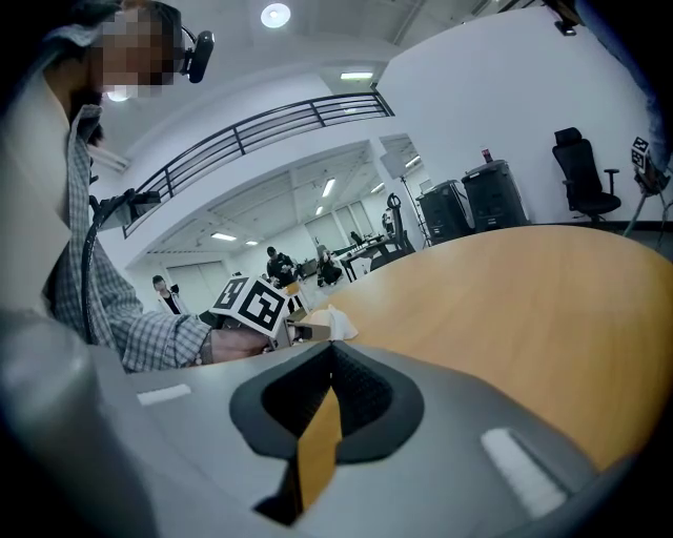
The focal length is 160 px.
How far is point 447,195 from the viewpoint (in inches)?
70.58

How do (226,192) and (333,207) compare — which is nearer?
(226,192)

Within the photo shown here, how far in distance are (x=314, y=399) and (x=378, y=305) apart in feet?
1.20

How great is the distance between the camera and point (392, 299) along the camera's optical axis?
41.3cm

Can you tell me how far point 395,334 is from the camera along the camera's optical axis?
286mm

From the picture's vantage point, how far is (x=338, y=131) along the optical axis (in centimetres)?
208.6

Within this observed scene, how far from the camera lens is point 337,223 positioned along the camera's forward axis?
4.50 meters

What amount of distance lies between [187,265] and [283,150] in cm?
402.1

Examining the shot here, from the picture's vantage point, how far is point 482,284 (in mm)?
276

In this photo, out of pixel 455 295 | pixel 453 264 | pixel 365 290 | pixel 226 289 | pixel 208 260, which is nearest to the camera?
pixel 226 289

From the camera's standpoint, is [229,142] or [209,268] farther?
[209,268]

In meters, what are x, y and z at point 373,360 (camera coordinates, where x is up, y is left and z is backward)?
(-0.051, -0.020, -0.077)

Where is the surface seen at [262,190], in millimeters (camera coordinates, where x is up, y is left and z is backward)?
(1434, 1424, -2727)

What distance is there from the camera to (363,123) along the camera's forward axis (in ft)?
7.05

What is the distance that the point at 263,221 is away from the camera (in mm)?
3983

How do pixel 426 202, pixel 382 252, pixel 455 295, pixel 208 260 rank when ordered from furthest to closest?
pixel 208 260 > pixel 426 202 > pixel 382 252 > pixel 455 295

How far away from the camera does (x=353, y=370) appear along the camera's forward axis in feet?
0.26

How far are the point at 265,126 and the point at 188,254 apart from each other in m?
3.80

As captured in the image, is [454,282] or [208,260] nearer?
[454,282]

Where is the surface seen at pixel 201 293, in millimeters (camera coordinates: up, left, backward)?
(-771, 3695, -3551)

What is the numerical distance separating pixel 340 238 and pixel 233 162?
3255mm

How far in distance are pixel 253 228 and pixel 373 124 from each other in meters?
3.72

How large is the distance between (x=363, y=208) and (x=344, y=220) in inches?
26.87
